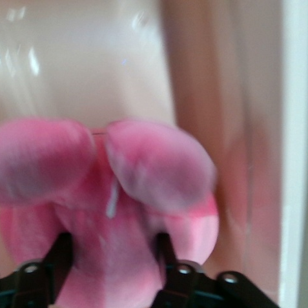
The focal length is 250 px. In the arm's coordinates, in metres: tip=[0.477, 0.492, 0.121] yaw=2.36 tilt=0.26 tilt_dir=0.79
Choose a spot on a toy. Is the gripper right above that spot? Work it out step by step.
Toy: at (150, 161)
Where the gripper would land: (116, 246)
Gap right in the image ≈ 0.020 m
Gap up in the image ≈ 0.065 m
Image right, in the arm's axes = (cos(yaw), sin(yaw)) = (cos(2.36), sin(2.36)) = (-0.710, 0.704)
Image up, in the arm's axes = (-sin(yaw), cos(yaw)) = (-0.704, -0.710)
Move = gap right × image right + gap up × image up = 0.020 × (-0.710, 0.704) + 0.065 × (-0.704, -0.710) = (-0.060, -0.032) m
Target = tip + move = (0.477, 0.492) + (-0.060, -0.032) = (0.417, 0.460) m
Length of the move = √((-0.060)² + (-0.032)²) = 0.068 m
Lined up (within 0.02 m)? 0.068 ≥ 0.02, so no
